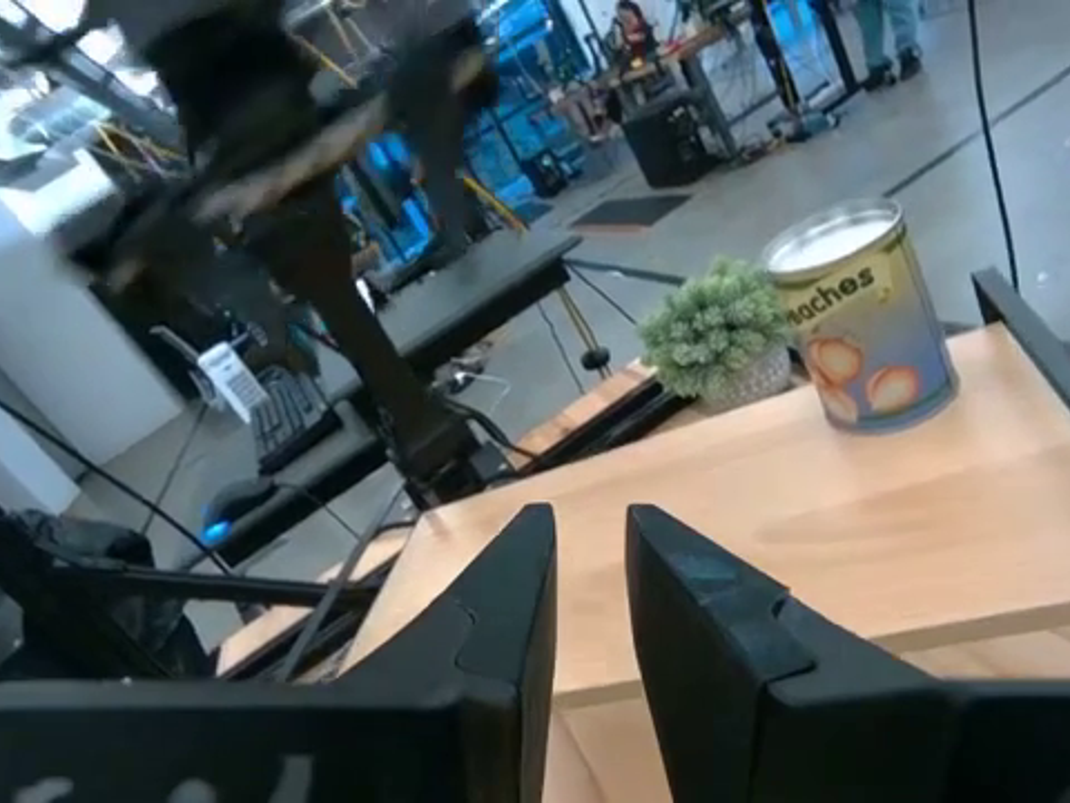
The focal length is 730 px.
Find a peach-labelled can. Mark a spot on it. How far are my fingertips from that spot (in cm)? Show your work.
Where the fingertips would meet: pixel (599, 529), depth: about 10.9 cm
Peach-labelled can: pixel (859, 313), depth: about 33.7 cm
Forward = object depth - fingertip depth = 33.7 - 10.9 = 22.8 cm
Right of the fingertips: about 14.4 cm
Down from the fingertips: about -6.2 cm
Straight-line distance = sqrt(forward^2 + right^2 + down^2) = sqrt(22.8^2 + 14.4^2 + (-6.2)^2) = 27.7 cm
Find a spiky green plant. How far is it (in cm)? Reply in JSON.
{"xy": [727, 324], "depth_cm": 66.4}
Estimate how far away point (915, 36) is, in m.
4.309
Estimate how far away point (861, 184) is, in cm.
341.8
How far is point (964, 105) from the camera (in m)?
3.581
